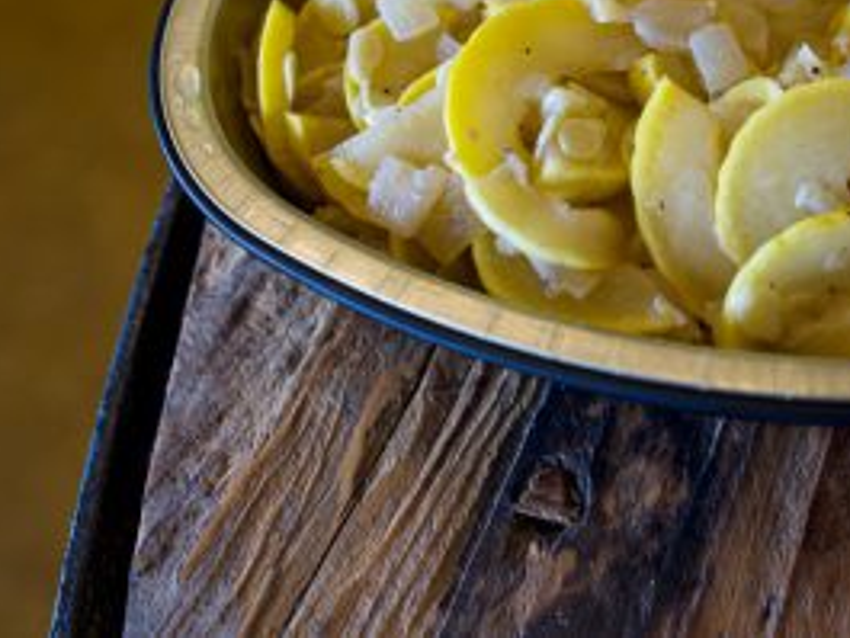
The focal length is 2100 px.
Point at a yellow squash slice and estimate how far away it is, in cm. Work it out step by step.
Pixel: (508, 110)
Edge pixels: (524, 4), (540, 258)
Size in the image = sqrt((540 - 524)^2 + (258 - 4)^2) = 255 px
Physical size: about 4.2 cm
Depth = focal length * physical size / size in the image = 2100 * 4.2 / 255 = 34.6 cm
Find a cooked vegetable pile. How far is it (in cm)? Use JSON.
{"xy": [761, 107], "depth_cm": 34.1}
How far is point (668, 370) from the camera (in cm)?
30.5
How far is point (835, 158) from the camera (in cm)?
33.6
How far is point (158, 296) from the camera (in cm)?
36.6
